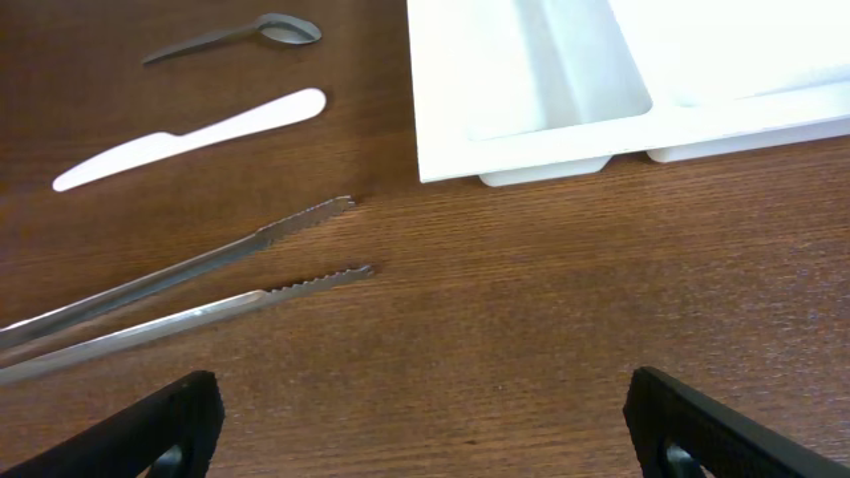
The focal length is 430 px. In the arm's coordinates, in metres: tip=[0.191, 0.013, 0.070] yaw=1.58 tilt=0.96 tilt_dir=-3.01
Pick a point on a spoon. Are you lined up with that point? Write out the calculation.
Spoon: at (290, 31)
Spot straight below the gripper: (458, 425)
Error right in the picture ≈ -0.105 m
Error up in the picture ≈ 0.244 m
Picture right, in the arm's axes = (cos(yaw), sin(yaw)) = (cos(1.58), sin(1.58)) = (-0.009, 1.000)
Picture up, in the arm's axes = (-sin(yaw), cos(yaw)) = (-1.000, -0.009)
Move = error right × picture right + error up × picture up = -0.105 × (-0.009, 1.000) + 0.244 × (-1.000, -0.009) = (-0.243, -0.107) m
Target = tip + move = (0.191, 0.013) + (-0.243, -0.107) = (-0.052, -0.094) m
Distance to move = √((-0.243)² + (-0.107)²) = 0.266 m
Lined up (within 0.02 m)? 0.266 ≥ 0.02, so no
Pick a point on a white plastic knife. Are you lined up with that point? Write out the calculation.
White plastic knife: at (294, 108)
Spot straight below the gripper: (458, 425)
Error right in the picture ≈ -0.092 m
Error up in the picture ≈ 0.174 m
Picture right, in the arm's axes = (cos(yaw), sin(yaw)) = (cos(1.58), sin(1.58)) = (-0.009, 1.000)
Picture up, in the arm's axes = (-sin(yaw), cos(yaw)) = (-1.000, -0.009)
Move = error right × picture right + error up × picture up = -0.092 × (-0.009, 1.000) + 0.174 × (-1.000, -0.009) = (-0.173, -0.094) m
Target = tip + move = (0.191, 0.013) + (-0.173, -0.094) = (0.018, -0.081) m
Distance to move = √((-0.173)² + (-0.094)²) = 0.197 m
Lined up (within 0.02 m)? 0.197 ≥ 0.02, so no
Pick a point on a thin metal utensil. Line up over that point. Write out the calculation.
Thin metal utensil: at (255, 299)
Spot straight below the gripper: (458, 425)
Error right in the picture ≈ -0.093 m
Error up in the picture ≈ 0.055 m
Picture right, in the arm's axes = (cos(yaw), sin(yaw)) = (cos(1.58), sin(1.58)) = (-0.009, 1.000)
Picture up, in the arm's axes = (-sin(yaw), cos(yaw)) = (-1.000, -0.009)
Move = error right × picture right + error up × picture up = -0.093 × (-0.009, 1.000) + 0.055 × (-1.000, -0.009) = (-0.054, -0.093) m
Target = tip + move = (0.191, 0.013) + (-0.054, -0.093) = (0.137, -0.080) m
Distance to move = √((-0.054)² + (-0.093)²) = 0.108 m
Lined up before the move (within 0.02 m)? 0.108 ≥ 0.02, so no
